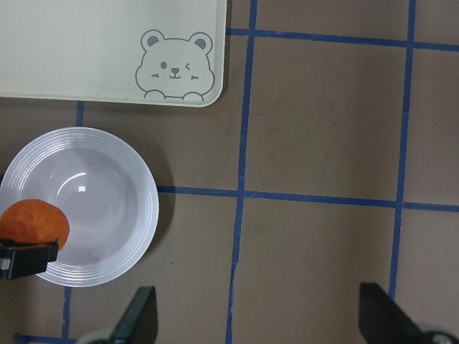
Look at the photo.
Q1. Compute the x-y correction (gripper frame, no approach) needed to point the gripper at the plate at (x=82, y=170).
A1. In the plane normal to the approach direction, the tool must move to align with the plate at (x=82, y=170) by 0.229 meters left and 0.024 meters up.

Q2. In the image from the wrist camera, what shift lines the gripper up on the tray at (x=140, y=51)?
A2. Centering the claw on the tray at (x=140, y=51) means moving it 0.145 meters left and 0.196 meters up.

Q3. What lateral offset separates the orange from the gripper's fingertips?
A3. Laterally, the orange lies away from the gripper tips by 0.242 meters left.

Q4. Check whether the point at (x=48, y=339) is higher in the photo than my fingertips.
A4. No.

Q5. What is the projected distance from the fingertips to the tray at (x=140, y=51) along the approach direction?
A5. The fingertips would draw even with the tray at (x=140, y=51) after a forward move of 0.352 meters.

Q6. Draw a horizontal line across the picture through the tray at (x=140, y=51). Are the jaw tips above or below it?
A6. The jaw tips appear below the tray at (x=140, y=51) in the picture.

